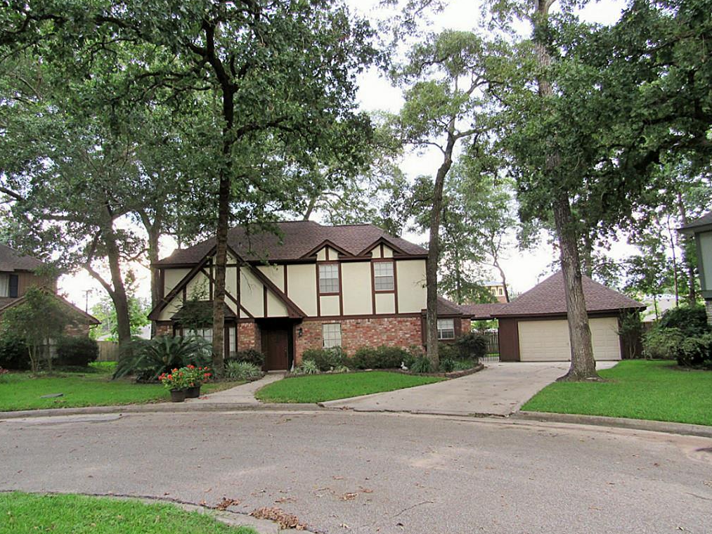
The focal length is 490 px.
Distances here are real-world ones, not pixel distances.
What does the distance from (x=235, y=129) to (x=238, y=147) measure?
97 centimetres

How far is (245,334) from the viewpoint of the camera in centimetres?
2130

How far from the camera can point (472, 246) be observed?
37.0 meters

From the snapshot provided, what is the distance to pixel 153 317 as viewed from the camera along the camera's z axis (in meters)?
22.1

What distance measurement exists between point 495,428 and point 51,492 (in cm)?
662

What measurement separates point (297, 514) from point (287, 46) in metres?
9.71

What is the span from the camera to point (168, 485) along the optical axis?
5.39 meters

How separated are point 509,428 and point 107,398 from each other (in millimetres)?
10088

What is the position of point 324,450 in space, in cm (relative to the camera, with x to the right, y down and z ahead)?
(-45, 263, 705)

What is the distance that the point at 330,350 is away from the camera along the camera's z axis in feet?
69.9

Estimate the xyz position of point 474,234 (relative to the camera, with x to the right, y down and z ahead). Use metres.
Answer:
(8.45, -2.34, 35.15)

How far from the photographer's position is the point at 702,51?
9967 mm

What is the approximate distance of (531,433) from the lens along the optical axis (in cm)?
814

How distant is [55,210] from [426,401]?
1606 centimetres

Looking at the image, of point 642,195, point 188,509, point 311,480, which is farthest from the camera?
point 642,195

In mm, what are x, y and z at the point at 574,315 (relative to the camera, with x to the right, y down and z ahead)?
(6395, 1429, 14371)

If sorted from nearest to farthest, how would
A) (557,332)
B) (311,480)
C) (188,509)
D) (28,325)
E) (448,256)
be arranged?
(188,509)
(311,480)
(28,325)
(557,332)
(448,256)

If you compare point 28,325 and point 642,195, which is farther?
point 28,325

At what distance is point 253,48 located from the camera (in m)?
11.5

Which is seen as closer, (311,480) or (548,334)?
(311,480)

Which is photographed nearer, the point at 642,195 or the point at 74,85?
the point at 74,85

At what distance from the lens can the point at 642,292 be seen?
37.6 meters

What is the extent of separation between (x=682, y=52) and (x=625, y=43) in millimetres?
1116
